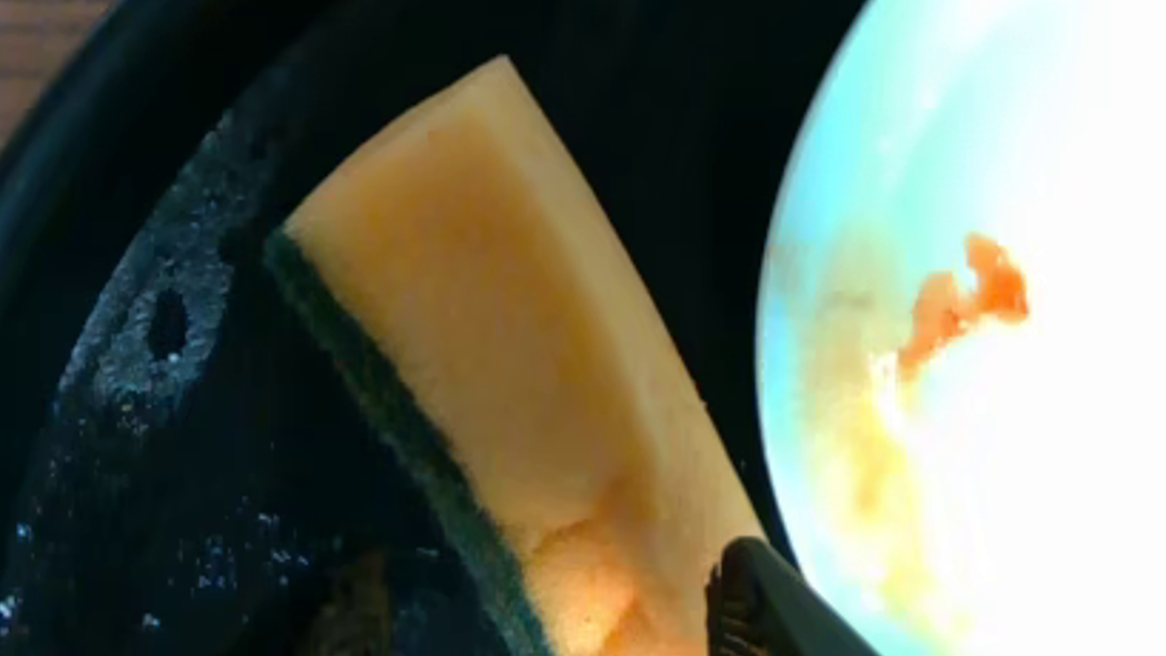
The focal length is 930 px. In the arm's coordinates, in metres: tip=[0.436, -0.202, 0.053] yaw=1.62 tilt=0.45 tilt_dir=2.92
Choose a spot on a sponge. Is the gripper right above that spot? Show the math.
Sponge: pixel (608, 457)
Going straight down, the gripper lands at: (502, 469)
Offset right in the picture ≈ 0.011 m
Offset up in the picture ≈ 0.009 m
Picture right, in the arm's axes = (cos(yaw), sin(yaw)) = (cos(1.62), sin(1.62)) = (-0.049, 0.999)
Picture up, in the arm's axes = (-sin(yaw), cos(yaw)) = (-0.999, -0.049)
Move = offset right * picture right + offset up * picture up = 0.011 * (-0.049, 0.999) + 0.009 * (-0.999, -0.049) = (-0.010, 0.011) m
Goal = tip + move = (0.436, -0.202) + (-0.010, 0.011) = (0.426, -0.191) m
Length of the move = sqrt((-0.010)^2 + 0.011^2) = 0.015 m
Lined up (within 0.02 m)? 0.015 < 0.02, so yes
